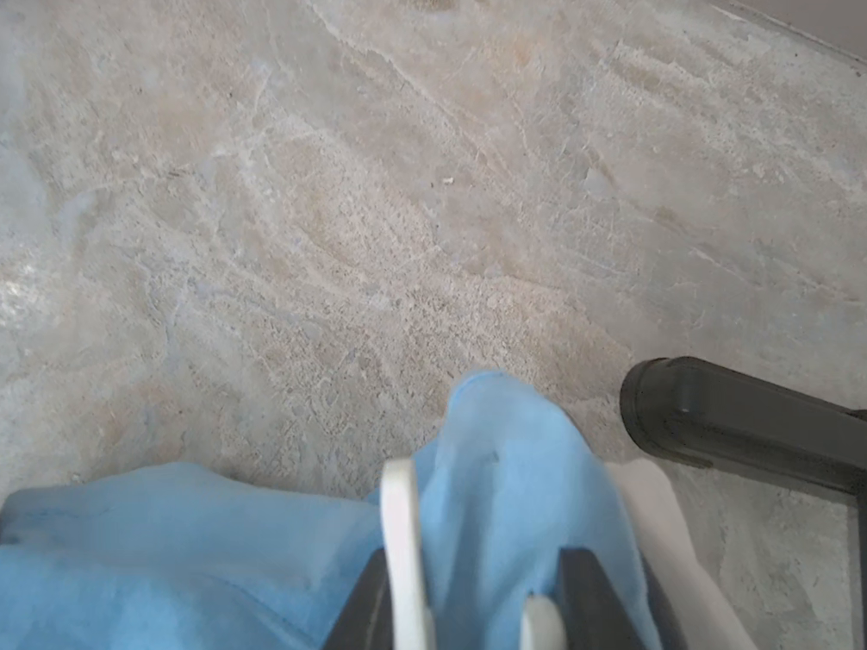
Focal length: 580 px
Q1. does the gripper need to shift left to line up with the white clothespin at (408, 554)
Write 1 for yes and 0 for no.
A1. 1

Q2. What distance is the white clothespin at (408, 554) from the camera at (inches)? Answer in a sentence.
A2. It's about 3.2 inches away.

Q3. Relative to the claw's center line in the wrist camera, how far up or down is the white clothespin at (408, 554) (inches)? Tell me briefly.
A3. Around 0.6 inches up, I think.

